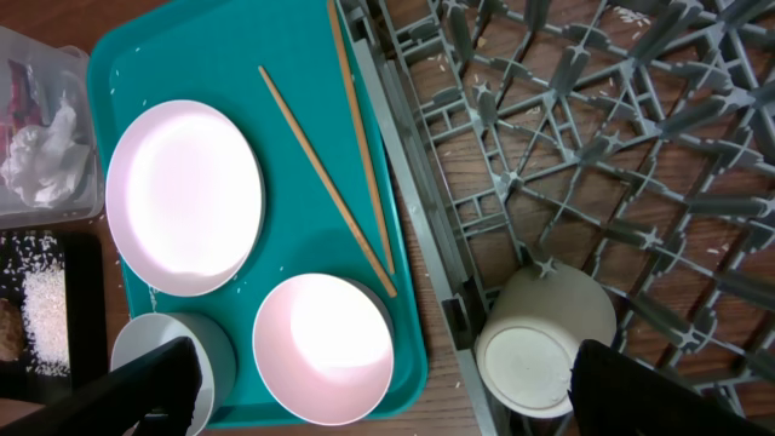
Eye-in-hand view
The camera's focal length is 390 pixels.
Query: Printing this photo line by line beginning at the top, would the small white cup at (552, 310) start printing earlier than the wooden chopstick at (372, 183)? Format: JSON
Result: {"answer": "no"}
Query: Which way should the camera pan to bring the white plate at (184, 191) to the middle of the frame: left or right? Format: JSON
Result: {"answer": "left"}
Query: If a perception system reported the small white cup at (552, 310)'s side relative to the gripper in the camera view without error, which side would it report, left or right? Format: JSON
Result: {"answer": "right"}
Query: Splitting the image down the middle, would the left piece hold less or more of the white plate at (184, 191) than the right piece? Format: JSON
Result: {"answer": "more"}
Query: Suppose the wooden chopstick at (372, 183) is to be moved into the small white cup at (552, 310)'s column of the photo. Is the needed shift toward the left? Format: JSON
Result: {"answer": "no"}
Query: If your eyes travel down the frame, which of the small white cup at (552, 310) or the wooden chopstick at (372, 183) is the final one they meet? Format: JSON
Result: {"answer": "the small white cup"}
